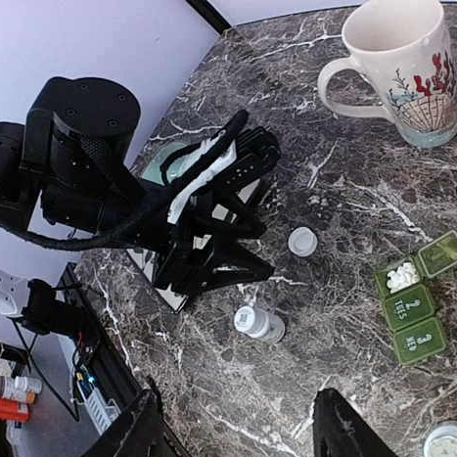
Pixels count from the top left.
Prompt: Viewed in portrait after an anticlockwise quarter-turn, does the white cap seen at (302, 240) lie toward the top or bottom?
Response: top

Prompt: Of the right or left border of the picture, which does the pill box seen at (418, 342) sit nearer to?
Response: right

